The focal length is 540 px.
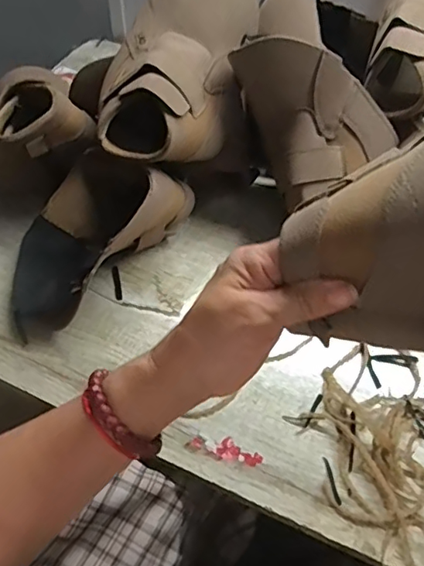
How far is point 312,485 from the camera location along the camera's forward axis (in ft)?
1.566

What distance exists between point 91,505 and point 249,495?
5.25 inches

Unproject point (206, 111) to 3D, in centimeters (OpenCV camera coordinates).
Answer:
(-0.5, -18.4, 58.2)

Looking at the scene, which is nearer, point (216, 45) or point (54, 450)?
point (54, 450)

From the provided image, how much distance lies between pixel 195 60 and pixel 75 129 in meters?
0.166

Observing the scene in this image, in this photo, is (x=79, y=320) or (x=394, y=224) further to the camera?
(x=79, y=320)

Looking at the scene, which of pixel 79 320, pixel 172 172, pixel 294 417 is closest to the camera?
pixel 294 417

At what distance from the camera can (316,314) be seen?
29.4 cm

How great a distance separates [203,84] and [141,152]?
10.5 centimetres

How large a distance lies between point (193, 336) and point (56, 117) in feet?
1.339

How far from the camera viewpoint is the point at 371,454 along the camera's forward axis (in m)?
0.492

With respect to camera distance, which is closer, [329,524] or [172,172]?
[329,524]

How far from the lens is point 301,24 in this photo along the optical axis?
0.656 meters

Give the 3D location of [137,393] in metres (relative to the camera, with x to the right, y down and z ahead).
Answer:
(-0.041, 0.061, 0.301)

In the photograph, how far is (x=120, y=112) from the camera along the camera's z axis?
21.68 inches

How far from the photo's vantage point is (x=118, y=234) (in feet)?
1.769

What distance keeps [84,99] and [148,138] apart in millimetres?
168

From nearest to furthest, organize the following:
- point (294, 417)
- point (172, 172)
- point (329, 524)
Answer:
1. point (329, 524)
2. point (294, 417)
3. point (172, 172)

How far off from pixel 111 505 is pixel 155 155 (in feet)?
1.086

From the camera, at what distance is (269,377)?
1.783ft

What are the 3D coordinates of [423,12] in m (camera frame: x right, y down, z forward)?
(0.225, -0.288, 0.577)

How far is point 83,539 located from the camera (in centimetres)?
46.6

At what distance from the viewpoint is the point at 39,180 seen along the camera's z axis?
0.668 metres
